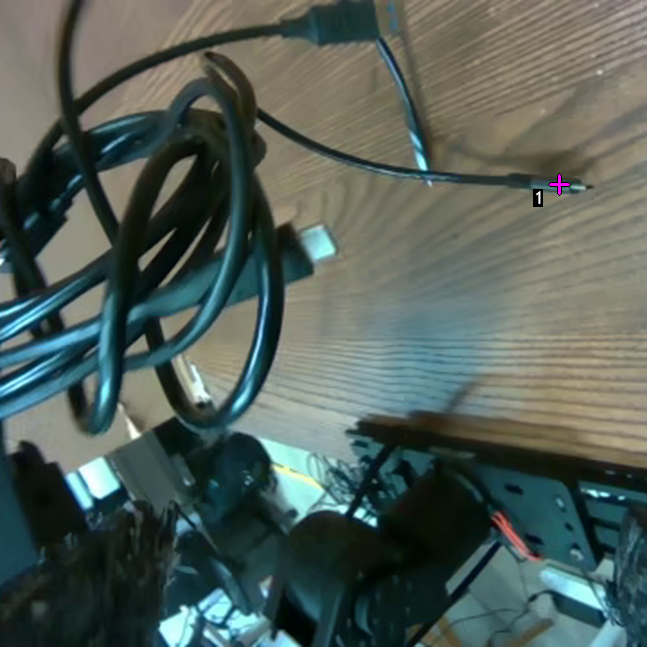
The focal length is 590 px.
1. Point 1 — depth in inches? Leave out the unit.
10.9
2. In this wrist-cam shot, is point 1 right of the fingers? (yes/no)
yes
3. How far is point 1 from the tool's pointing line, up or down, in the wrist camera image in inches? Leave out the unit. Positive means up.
+0.6
